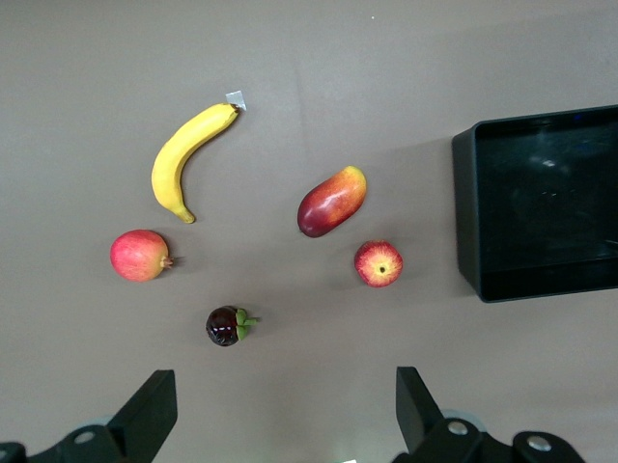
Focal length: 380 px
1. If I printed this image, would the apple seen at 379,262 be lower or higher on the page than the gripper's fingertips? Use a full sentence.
The apple seen at 379,262 is higher in the image.
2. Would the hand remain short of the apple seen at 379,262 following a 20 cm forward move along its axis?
Yes
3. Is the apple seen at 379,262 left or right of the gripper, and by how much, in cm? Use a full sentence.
The lateral move that lines the hand up with the apple seen at 379,262 is 10.5 cm right.
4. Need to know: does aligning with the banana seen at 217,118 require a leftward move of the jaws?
Yes
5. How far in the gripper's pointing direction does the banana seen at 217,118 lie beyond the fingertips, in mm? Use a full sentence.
Measured along the approach axis, the fingertips are short of the banana seen at 217,118 by 375 mm.
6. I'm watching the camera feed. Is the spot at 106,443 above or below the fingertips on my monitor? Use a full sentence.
In the image, the spot at 106,443 is below the fingertips.
